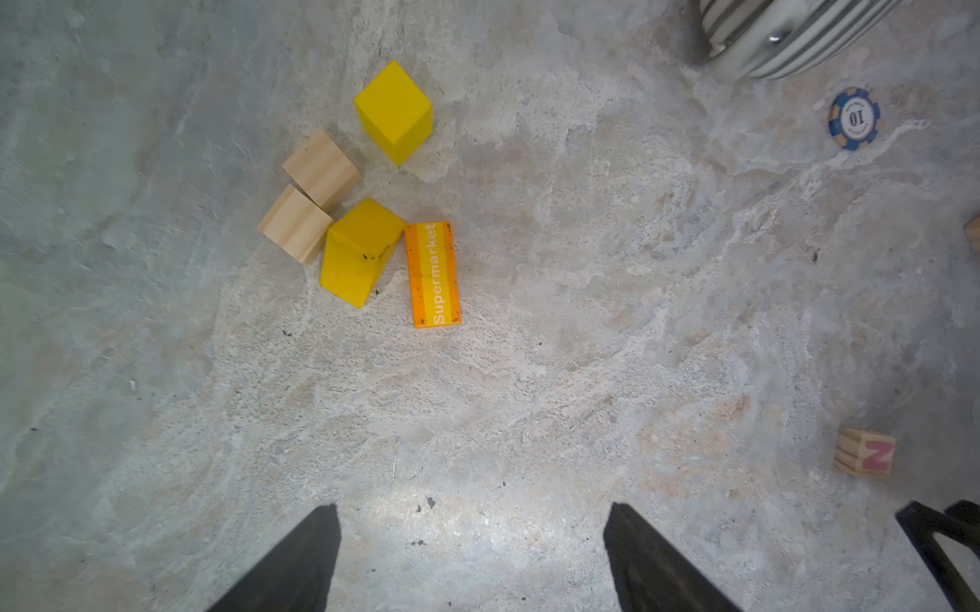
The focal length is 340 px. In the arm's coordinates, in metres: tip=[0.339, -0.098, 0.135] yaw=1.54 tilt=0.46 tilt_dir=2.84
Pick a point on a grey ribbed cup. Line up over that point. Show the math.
Grey ribbed cup: pixel (785, 32)
Spot straight below the gripper: (444, 404)
Gap right in the image ≈ 0.165 m
Gap up in the image ≈ 0.185 m
Image right, in the arm's axes = (cos(yaw), sin(yaw)) = (cos(1.54), sin(1.54)) = (0.031, 1.000)
Image up, in the arm's axes = (-sin(yaw), cos(yaw)) = (-1.000, 0.031)
Move = gap right · image right + gap up · image up = 0.165 · (0.031, 1.000) + 0.185 · (-1.000, 0.031) = (-0.180, 0.171) m
Goal = tip + move = (0.339, -0.098) + (-0.180, 0.171) = (0.159, 0.073) m
Distance to move = √((-0.180)² + 0.171²) = 0.248 m
Already lined up (within 0.02 m)? 0.248 ≥ 0.02, so no
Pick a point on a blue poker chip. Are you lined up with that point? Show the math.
Blue poker chip: pixel (854, 118)
Spot straight below the gripper: (444, 404)
Gap right in the image ≈ 0.299 m
Gap up in the image ≈ 0.189 m
Image right, in the arm's axes = (cos(yaw), sin(yaw)) = (cos(1.54), sin(1.54)) = (0.031, 1.000)
Image up, in the arm's axes = (-sin(yaw), cos(yaw)) = (-1.000, 0.031)
Move = gap right · image right + gap up · image up = 0.299 · (0.031, 1.000) + 0.189 · (-1.000, 0.031) = (-0.180, 0.305) m
Goal = tip + move = (0.339, -0.098) + (-0.180, 0.305) = (0.159, 0.207) m
Distance to move = √((-0.180)² + 0.305²) = 0.354 m
Lined up (within 0.02 m)? 0.354 ≥ 0.02, so no
